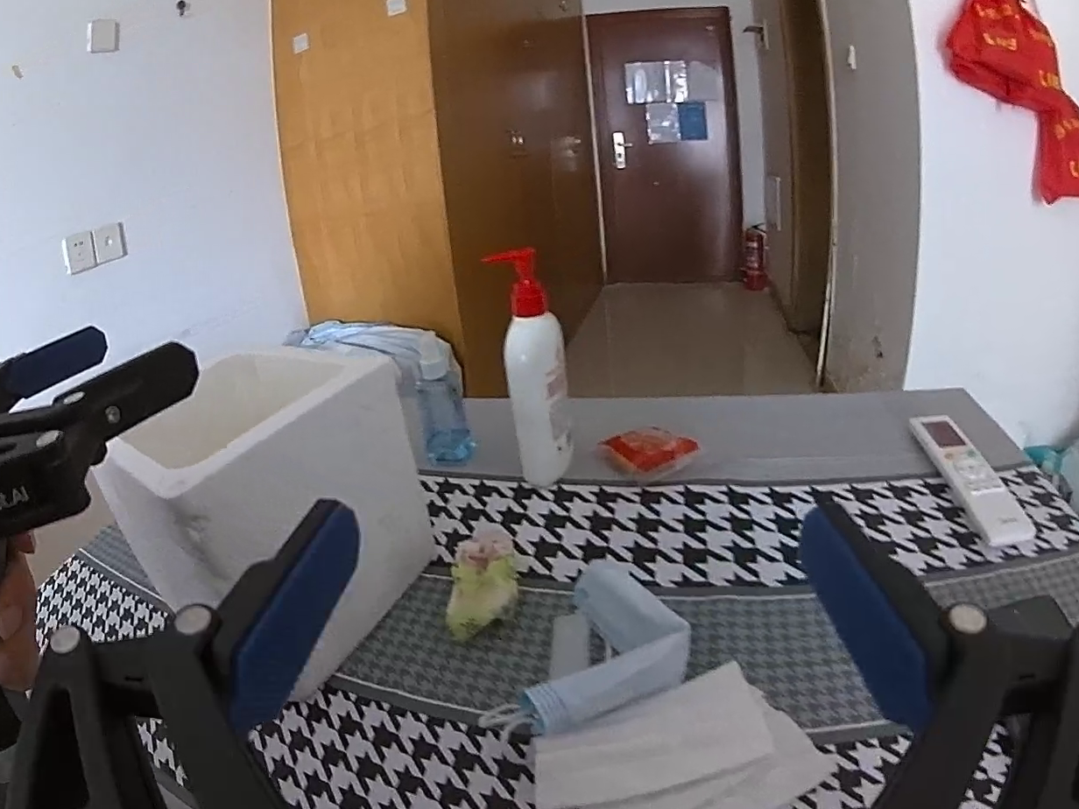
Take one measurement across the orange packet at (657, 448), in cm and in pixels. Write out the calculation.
Actual size ≈ 7.4 cm
Endpoints: (611, 464), (691, 438)
Size in pixels = √((691 − 611)² + (464 − 438)²) = 84 px
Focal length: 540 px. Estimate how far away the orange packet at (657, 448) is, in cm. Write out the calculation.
Depth = focal length × actual size / size in pixels = 540 × 7.4 / 84 = 47.6 cm
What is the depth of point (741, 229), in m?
3.696
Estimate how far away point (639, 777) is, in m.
0.192
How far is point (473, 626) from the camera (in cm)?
29.1
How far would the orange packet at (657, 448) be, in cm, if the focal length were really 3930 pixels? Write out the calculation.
Depth = focal length × actual size / size in pixels = 3930 × 7.4 / 84 = 346.2 cm
